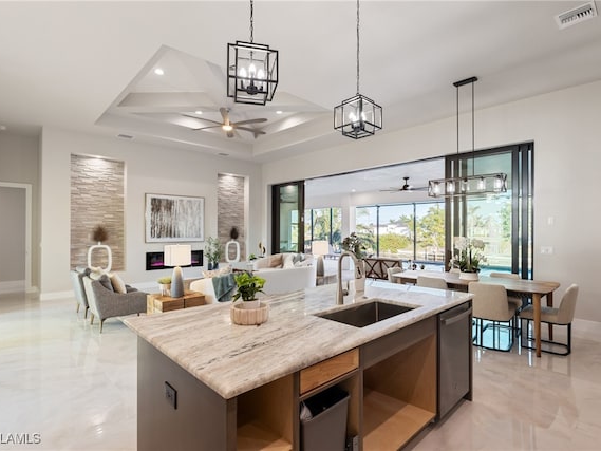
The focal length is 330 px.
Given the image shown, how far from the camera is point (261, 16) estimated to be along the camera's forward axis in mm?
2996

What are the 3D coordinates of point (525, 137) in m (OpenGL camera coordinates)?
(3.40, 1.33, -4.90)

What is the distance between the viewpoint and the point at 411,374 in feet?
7.56

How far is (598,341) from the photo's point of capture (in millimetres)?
3944

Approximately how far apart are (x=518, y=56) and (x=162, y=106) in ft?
17.7

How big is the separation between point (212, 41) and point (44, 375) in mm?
3635

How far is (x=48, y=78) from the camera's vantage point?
4328 mm

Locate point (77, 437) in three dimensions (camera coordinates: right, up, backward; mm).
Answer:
(-1482, -1413, -2204)

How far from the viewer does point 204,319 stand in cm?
185

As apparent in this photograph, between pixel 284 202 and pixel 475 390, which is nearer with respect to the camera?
pixel 475 390

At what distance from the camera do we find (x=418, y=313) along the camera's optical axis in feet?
6.56

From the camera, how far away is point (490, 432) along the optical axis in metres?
2.21

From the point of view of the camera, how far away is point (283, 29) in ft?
10.5

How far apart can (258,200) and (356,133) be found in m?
7.18

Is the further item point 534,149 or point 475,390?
point 534,149

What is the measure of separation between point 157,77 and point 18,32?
203 cm

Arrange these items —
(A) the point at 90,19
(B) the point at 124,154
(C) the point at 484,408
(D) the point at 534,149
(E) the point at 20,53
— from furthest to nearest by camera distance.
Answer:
1. (B) the point at 124,154
2. (D) the point at 534,149
3. (E) the point at 20,53
4. (A) the point at 90,19
5. (C) the point at 484,408

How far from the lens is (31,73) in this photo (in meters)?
4.17

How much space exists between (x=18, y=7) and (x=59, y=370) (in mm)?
3365

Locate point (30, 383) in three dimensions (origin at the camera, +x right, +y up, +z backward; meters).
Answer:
(-2.40, -1.41, -2.95)

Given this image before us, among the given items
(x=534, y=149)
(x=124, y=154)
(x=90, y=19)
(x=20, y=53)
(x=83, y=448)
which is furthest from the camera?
(x=124, y=154)

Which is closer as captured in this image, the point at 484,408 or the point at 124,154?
the point at 484,408

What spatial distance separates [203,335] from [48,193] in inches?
258
